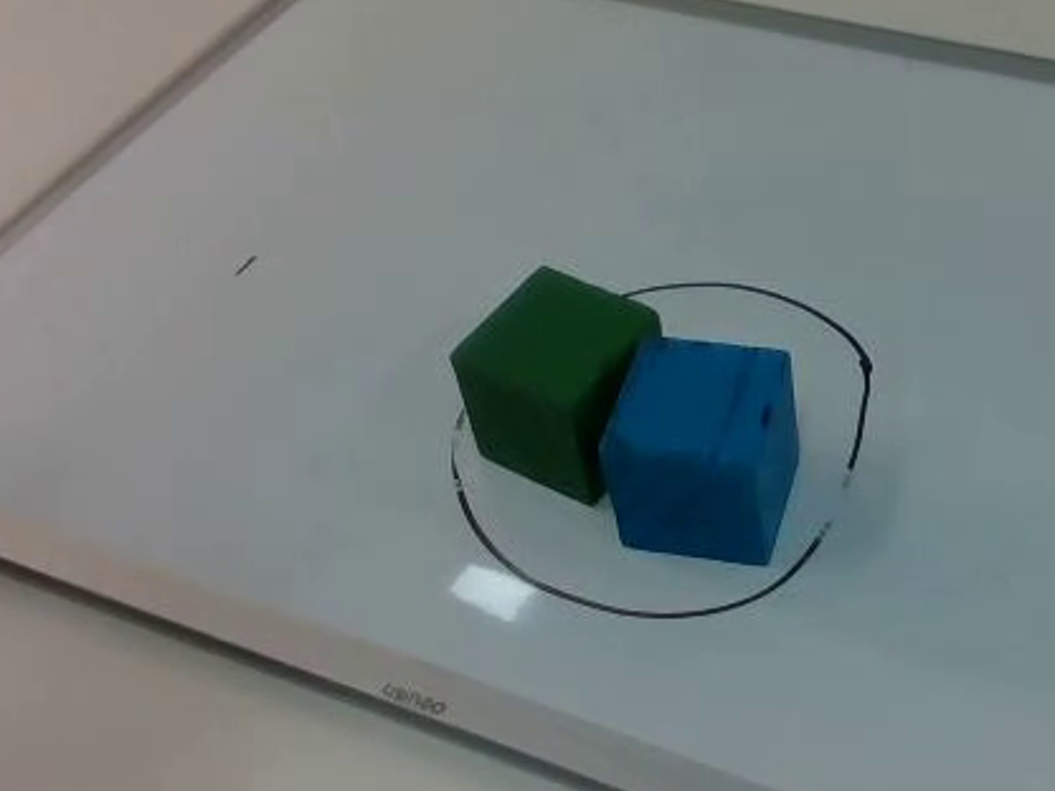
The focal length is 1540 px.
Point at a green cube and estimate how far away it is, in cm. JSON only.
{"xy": [549, 381], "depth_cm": 48.1}
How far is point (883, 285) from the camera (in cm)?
57.8
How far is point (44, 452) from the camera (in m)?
0.552
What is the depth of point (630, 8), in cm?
71.8
